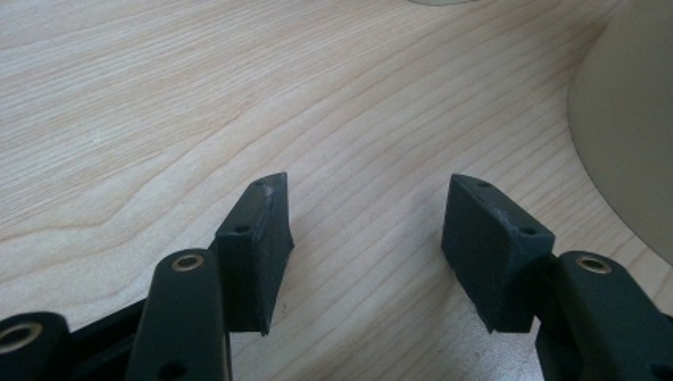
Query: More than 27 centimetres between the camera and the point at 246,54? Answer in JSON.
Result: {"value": false}
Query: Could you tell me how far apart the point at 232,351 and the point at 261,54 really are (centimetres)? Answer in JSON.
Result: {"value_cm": 11.6}
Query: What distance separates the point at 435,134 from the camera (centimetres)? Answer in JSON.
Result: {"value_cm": 13.0}
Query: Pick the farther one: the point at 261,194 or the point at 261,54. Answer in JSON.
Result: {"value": "point at 261,54"}
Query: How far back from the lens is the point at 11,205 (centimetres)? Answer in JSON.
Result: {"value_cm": 11.6}
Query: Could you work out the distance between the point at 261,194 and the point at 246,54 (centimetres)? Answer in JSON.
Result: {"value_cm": 9.0}
